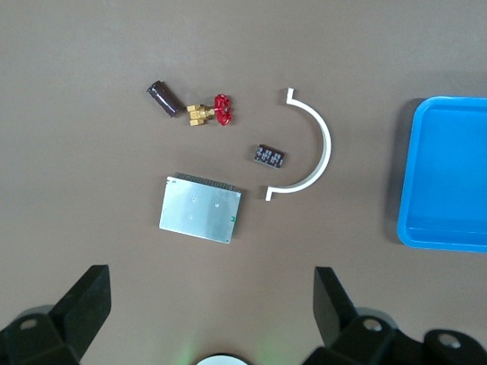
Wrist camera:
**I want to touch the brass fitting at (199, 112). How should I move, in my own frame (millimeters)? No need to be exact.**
47 mm left, 95 mm up and 430 mm forward to get there.

